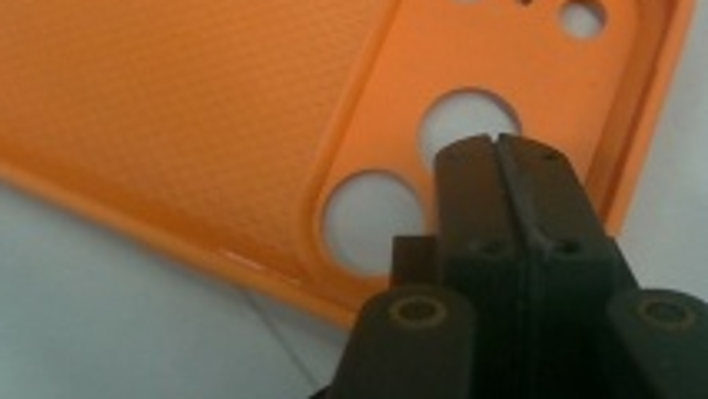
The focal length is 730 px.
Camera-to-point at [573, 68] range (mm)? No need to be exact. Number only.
116
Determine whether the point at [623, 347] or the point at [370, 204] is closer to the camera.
point at [623, 347]
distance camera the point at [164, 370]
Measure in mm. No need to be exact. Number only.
119
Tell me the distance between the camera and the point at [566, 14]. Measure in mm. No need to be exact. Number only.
117
